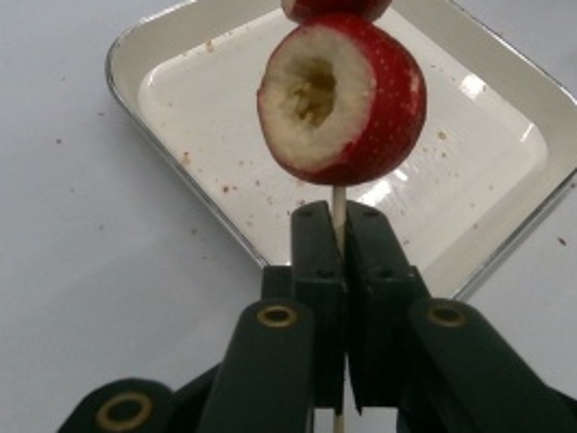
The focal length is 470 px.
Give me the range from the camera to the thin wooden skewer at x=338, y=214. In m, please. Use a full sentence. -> Seen from the camera, the thin wooden skewer at x=338, y=214 lies at a depth of 0.094 m.
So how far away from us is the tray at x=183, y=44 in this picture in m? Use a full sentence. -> As far as I can tell, the tray at x=183, y=44 is 0.195 m from the camera.
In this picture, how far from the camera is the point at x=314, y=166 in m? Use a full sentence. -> From the viewpoint of this photo, the point at x=314, y=166 is 0.083 m away.
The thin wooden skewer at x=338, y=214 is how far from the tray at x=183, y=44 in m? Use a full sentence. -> The actual distance between the tray at x=183, y=44 and the thin wooden skewer at x=338, y=214 is close to 0.134 m.
